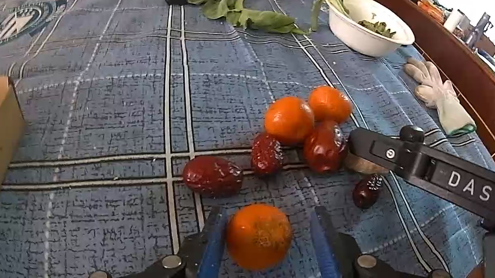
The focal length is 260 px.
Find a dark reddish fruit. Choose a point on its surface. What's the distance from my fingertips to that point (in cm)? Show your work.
Where the fingertips would meet: at (269, 212), depth ≈ 13.1 cm
Dark reddish fruit: at (208, 175), depth ≈ 12.8 cm
Forward = object depth - fingertip depth = 12.8 - 13.1 = -0.3 cm
Right of the fingertips ≈ -3.1 cm
Down from the fingertips ≈ -2.0 cm
Straight-line distance = √(forward² + right² + down²) = √((-0.3)² + (-3.1)² + (-2.0)²) = 3.7 cm
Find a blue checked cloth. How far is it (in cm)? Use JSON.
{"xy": [130, 84], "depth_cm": 16.4}
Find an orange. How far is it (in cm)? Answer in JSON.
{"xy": [258, 237], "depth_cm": 10.5}
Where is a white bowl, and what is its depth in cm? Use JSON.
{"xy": [355, 35], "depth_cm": 30.7}
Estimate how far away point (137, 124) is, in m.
0.146
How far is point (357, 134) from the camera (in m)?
0.160
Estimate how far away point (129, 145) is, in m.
0.136
